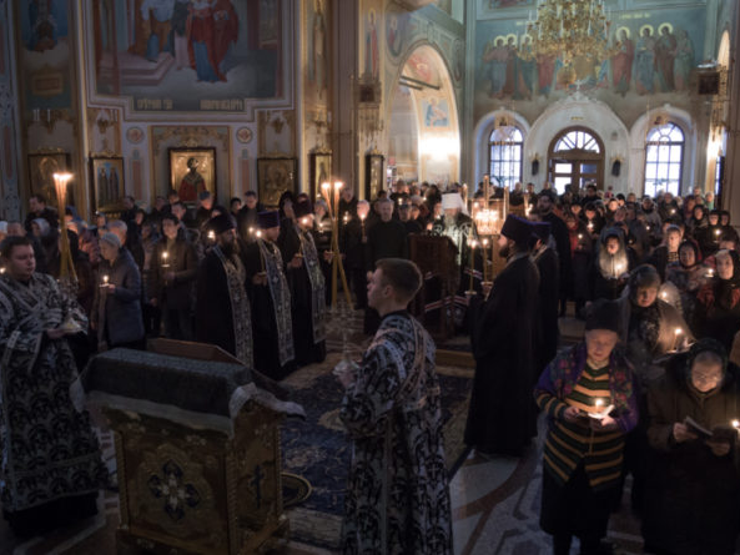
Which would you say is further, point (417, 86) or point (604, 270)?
point (417, 86)

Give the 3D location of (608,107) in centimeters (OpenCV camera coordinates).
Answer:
(805, -574, 2372)

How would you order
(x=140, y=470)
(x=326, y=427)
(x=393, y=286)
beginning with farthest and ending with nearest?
(x=326, y=427) > (x=140, y=470) > (x=393, y=286)

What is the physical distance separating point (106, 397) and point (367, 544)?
1687 millimetres

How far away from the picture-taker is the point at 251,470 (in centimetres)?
402

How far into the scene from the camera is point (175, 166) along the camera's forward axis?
47.4ft

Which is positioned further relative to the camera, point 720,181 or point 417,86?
point 417,86

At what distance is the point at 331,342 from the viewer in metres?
9.19

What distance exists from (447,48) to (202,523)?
21.1 meters

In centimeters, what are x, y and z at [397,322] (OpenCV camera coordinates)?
(13, 21, 330)

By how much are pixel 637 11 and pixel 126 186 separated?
1768 cm

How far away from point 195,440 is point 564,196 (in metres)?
15.3

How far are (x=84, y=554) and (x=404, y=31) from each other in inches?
668

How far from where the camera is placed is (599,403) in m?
3.62

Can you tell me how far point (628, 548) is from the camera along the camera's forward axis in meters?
4.35

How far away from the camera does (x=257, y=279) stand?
7.19 metres

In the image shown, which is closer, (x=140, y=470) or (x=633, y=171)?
(x=140, y=470)

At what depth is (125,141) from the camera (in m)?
14.0

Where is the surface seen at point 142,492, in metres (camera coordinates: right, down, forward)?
(-1.35, 1.27, 4.06)

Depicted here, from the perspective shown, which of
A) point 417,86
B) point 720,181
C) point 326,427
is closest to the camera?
point 326,427

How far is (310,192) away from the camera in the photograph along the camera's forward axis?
14902 mm

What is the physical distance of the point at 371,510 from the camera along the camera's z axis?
11.1 ft

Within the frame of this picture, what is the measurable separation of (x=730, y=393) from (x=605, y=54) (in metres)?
16.4
